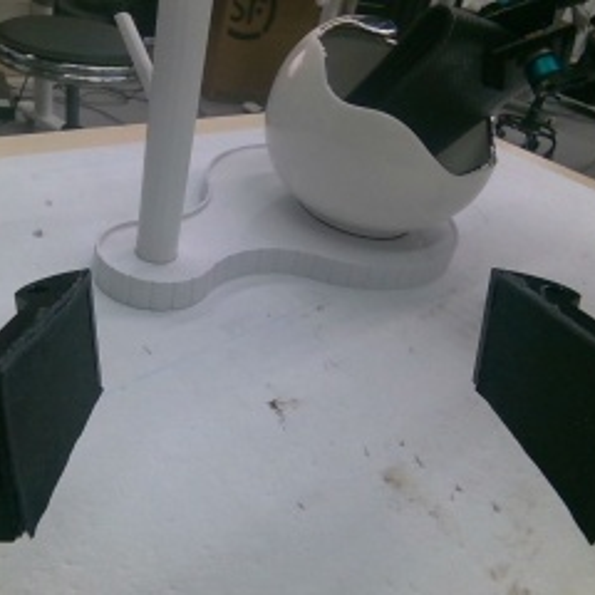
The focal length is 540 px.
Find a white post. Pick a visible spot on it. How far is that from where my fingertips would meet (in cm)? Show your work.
Where the fingertips would meet: pixel (286, 333), depth ≈ 11.4 cm
White post: pixel (164, 95), depth ≈ 21.4 cm
Ahead = object depth - fingertip depth = 21.4 - 11.4 = 10.0 cm
Right of the fingertips ≈ -4.0 cm
Down from the fingertips ≈ -8.8 cm
Straight-line distance = √(ahead² + right² + down²) = √(10.0² + (-4.0)² + (-8.8)²) = 13.9 cm
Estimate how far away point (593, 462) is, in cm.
7.5
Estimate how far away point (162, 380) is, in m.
0.214
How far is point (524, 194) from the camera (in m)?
0.474
